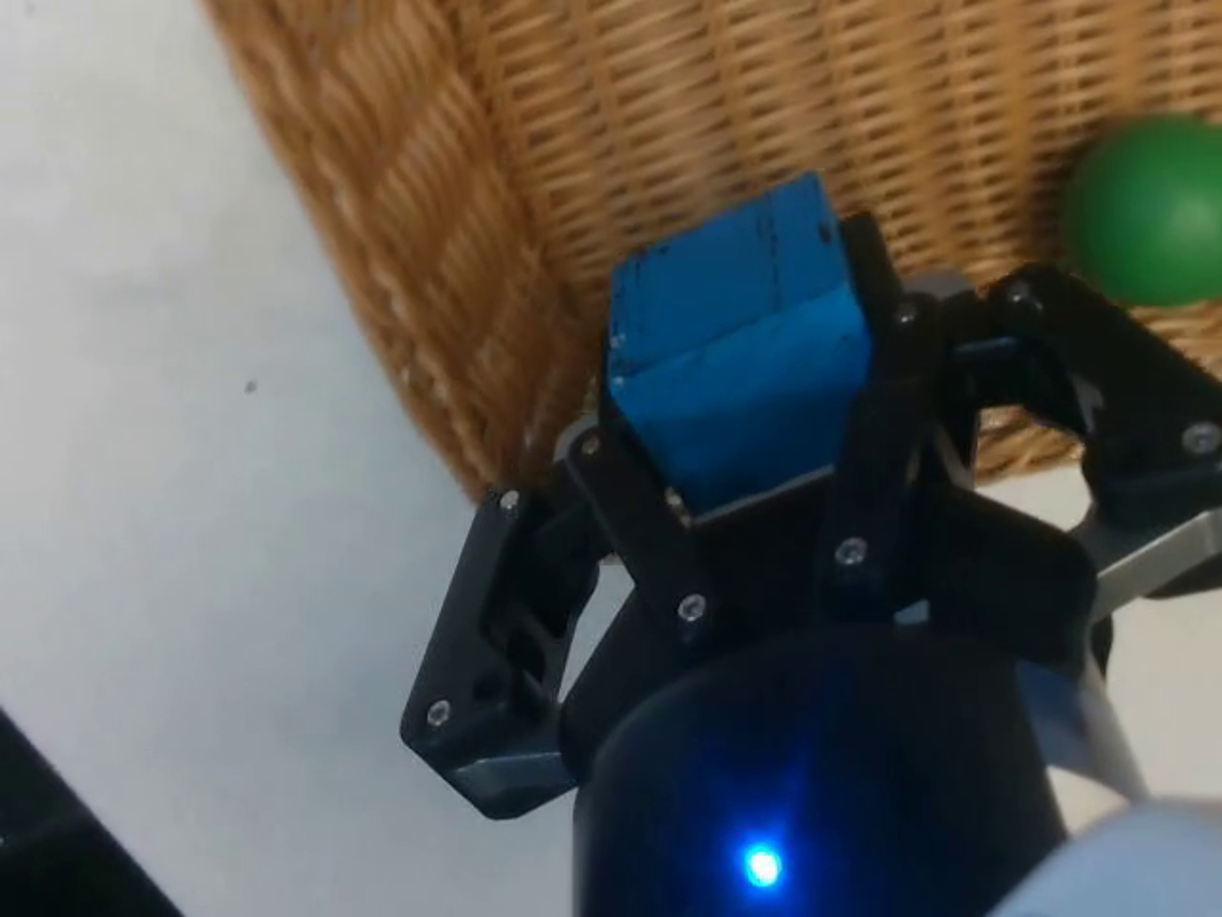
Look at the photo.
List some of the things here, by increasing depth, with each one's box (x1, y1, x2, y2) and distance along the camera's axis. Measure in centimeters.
1. green ball: [1062, 115, 1222, 306]; 25.7 cm
2. brown wicker basket: [206, 0, 1222, 491]; 28.4 cm

